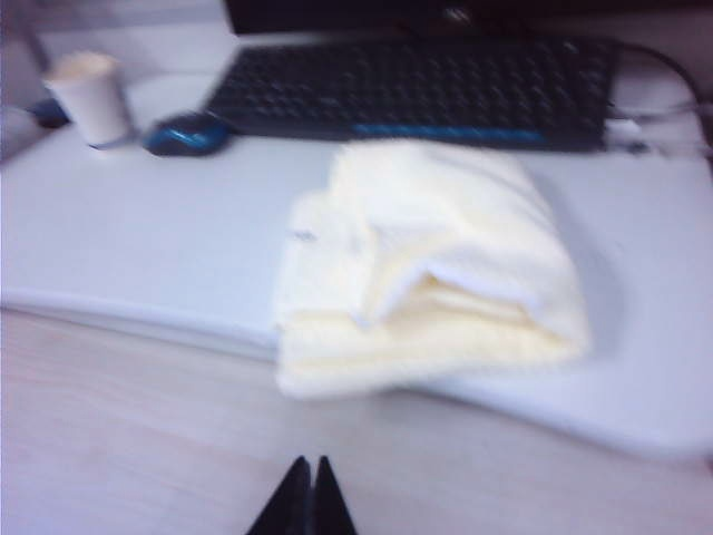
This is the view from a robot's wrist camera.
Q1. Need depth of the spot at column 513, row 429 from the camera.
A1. roughly 0.311 m

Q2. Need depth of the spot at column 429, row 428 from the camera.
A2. roughly 0.320 m

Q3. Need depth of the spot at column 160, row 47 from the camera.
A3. roughly 0.764 m

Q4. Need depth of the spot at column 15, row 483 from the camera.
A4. roughly 0.338 m

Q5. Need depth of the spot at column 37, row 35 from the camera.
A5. roughly 0.824 m

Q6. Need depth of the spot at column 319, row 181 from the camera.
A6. roughly 0.474 m

